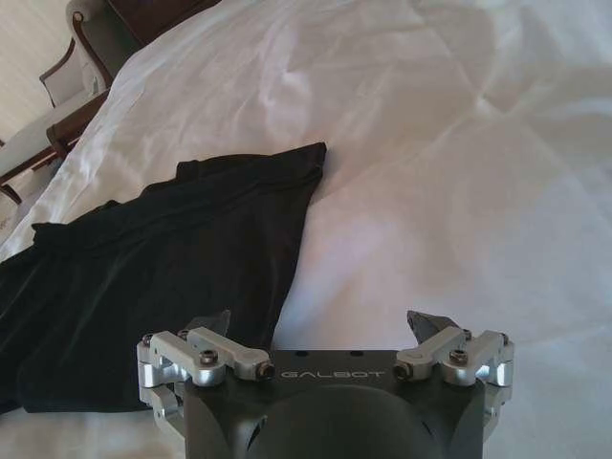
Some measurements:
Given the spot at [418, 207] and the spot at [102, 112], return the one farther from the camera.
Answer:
spot at [102, 112]
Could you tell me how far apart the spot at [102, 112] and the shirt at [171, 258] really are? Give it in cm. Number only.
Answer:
93.5
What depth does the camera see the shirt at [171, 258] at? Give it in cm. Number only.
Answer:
42.5
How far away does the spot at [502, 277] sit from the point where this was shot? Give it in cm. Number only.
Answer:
22.1
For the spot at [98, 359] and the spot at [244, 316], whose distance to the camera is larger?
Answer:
spot at [98, 359]
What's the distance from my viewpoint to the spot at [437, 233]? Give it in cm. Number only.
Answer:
25.8
